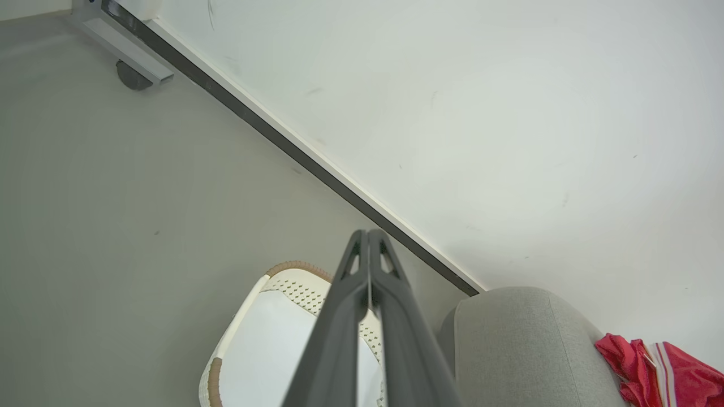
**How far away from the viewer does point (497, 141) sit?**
24.7 in.

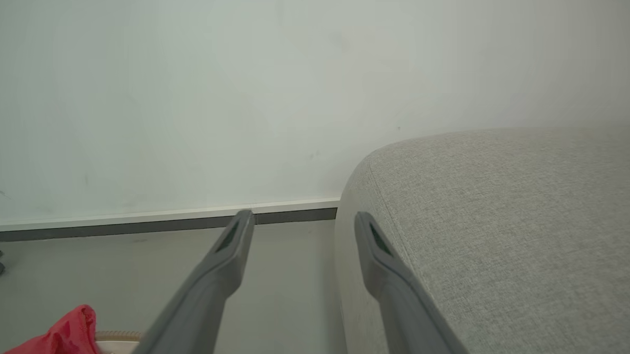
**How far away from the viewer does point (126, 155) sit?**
22.9 in.

